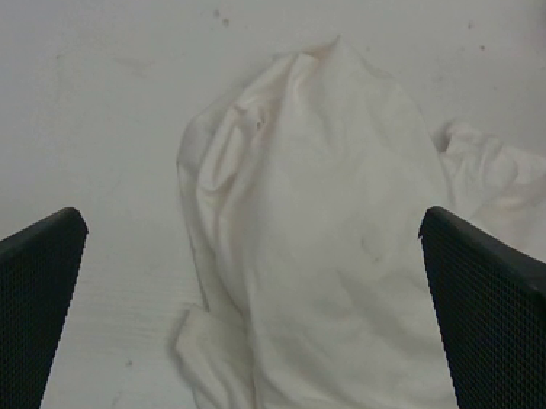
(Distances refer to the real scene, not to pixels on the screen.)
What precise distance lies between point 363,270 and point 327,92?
0.423 feet

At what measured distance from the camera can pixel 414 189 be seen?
0.39 m

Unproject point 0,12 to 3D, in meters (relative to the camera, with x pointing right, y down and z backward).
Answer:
(-0.214, -0.151, -0.431)

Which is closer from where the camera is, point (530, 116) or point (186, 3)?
point (186, 3)

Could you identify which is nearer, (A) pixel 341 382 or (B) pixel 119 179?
(A) pixel 341 382

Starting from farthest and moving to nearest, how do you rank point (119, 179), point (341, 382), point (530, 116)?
1. point (530, 116)
2. point (119, 179)
3. point (341, 382)

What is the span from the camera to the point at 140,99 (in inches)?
17.24

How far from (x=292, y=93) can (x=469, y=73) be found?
0.23 m

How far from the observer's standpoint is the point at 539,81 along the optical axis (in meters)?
0.56

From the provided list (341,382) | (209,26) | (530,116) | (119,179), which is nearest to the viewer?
(341,382)

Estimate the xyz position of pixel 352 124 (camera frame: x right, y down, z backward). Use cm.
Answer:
(5.6, -5.7, -39.7)

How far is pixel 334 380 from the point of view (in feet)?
1.15

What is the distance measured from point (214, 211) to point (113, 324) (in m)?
0.10

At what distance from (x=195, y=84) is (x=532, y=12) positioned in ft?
1.28

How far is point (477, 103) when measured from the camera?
52.9 cm

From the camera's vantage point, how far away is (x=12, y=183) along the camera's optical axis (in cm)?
39.1

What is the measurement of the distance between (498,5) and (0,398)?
614 millimetres

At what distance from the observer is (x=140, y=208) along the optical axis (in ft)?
1.34

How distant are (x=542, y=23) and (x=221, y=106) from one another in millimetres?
385

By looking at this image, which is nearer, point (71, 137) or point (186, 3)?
point (71, 137)

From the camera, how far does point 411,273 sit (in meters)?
0.37

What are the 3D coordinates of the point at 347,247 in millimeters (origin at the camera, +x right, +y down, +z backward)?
(48, 27, -365)

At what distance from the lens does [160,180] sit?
420mm
